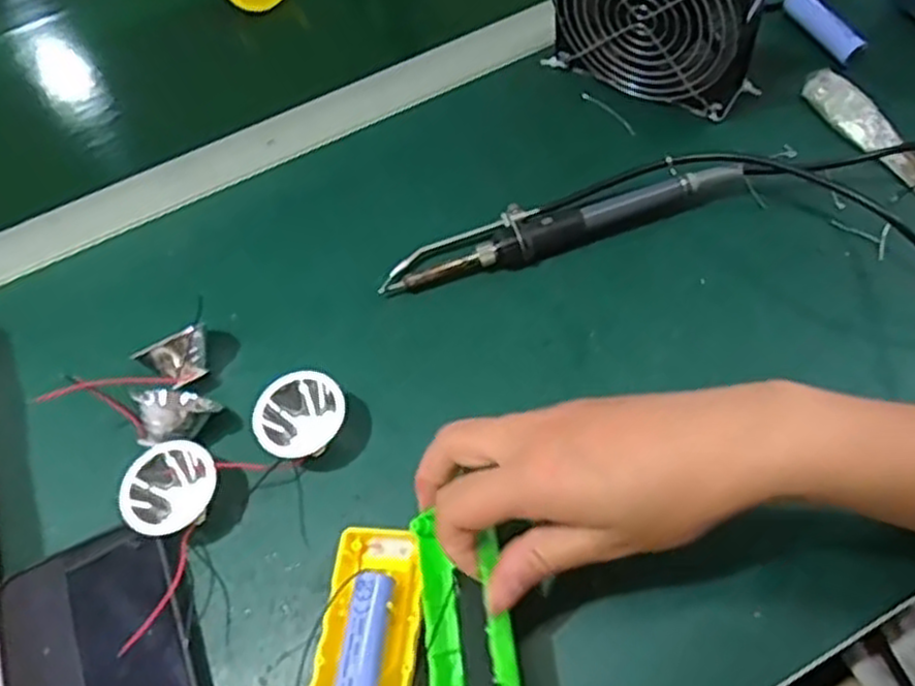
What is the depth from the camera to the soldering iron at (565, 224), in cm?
45.7
